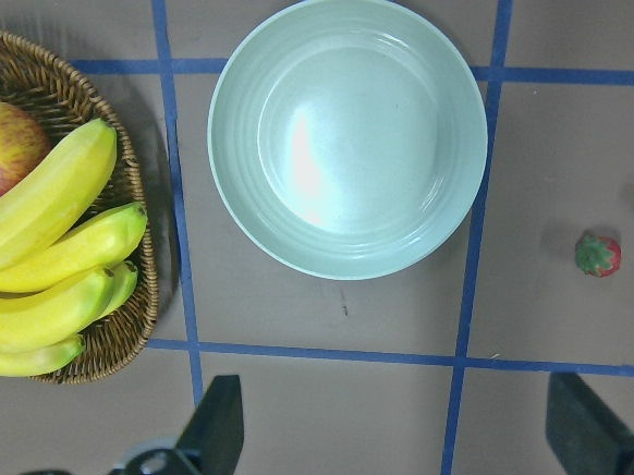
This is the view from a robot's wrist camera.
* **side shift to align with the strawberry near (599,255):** right by 16 centimeters
